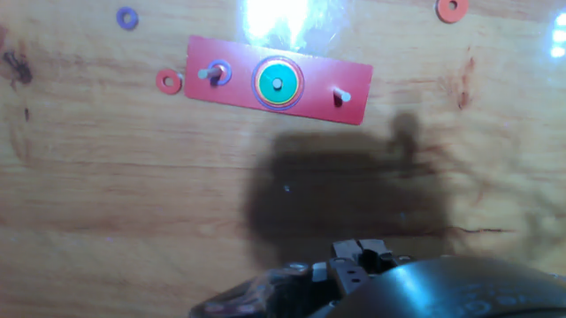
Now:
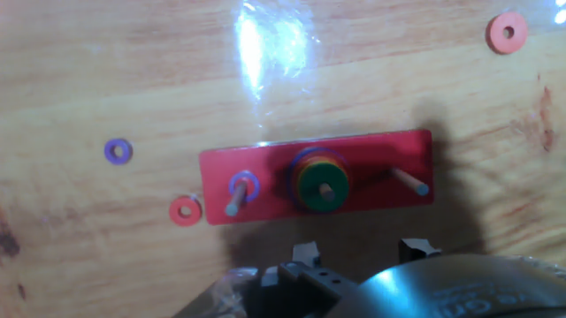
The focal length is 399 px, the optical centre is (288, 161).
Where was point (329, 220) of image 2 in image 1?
[279, 119]
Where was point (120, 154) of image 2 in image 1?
[128, 21]
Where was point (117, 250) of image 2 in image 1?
[108, 99]
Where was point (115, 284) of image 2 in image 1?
[100, 127]
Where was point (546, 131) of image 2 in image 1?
[464, 92]
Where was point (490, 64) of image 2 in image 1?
[433, 27]
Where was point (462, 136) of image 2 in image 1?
[398, 79]
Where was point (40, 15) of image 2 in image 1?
out of view
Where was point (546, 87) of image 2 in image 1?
[472, 58]
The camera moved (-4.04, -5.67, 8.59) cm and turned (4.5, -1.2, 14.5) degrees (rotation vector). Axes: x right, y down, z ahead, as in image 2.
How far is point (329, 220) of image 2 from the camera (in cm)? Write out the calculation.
In image 1: (279, 119)
Lens distortion: small
Without the rotation = (279, 119) rotated by (-4.5, 1.2, -14.5) degrees = (281, 153)
Shift in y = 153 - 220 = -67 px
Pixels from centre = 153 - 161 = -8 px
Depth = (focal length * move down - pixels from centre * move ahead) / shift = (399 * (-5.67) - (-8) * 8.59) / (-67) = (-2262.33 - (-68.72)) / (-67) = -2193.61 / (-67) = 32.7 cm
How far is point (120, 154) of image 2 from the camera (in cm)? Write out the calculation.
In image 1: (128, 21)
Lens distortion: small
Without the rotation = (128, 21) rotated by (-4.5, 1.2, -14.5) degrees = (115, 98)
Shift in y = 98 - 154 = -56 px
Pixels from centre = 98 - 161 = -63 px
Depth = (focal length * move down - pixels from centre * move ahead) / shift = (399 * (-5.67) - (-63) * 8.59) / (-56) = (-2262.33 - (-541.17)) / (-56) = -1721.16 / (-56) = 30.7 cm
